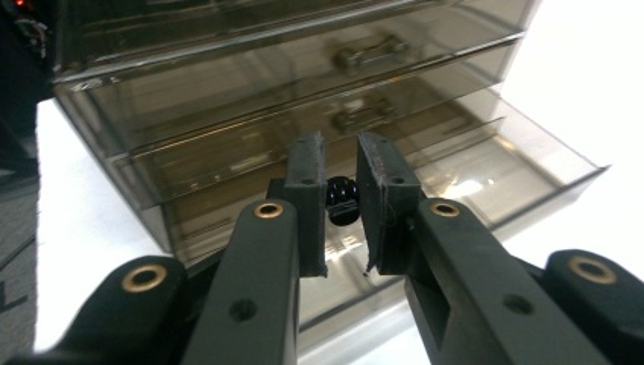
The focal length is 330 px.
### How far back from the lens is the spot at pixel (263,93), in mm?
approx. 143 millimeters

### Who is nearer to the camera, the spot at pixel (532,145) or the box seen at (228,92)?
the box seen at (228,92)

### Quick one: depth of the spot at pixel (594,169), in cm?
approx. 21.8 centimeters

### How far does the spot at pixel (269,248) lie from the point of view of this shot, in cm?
approx. 6.6 centimeters

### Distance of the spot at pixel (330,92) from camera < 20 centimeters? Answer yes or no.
yes

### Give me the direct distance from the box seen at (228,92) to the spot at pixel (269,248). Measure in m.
approx. 0.089 meters

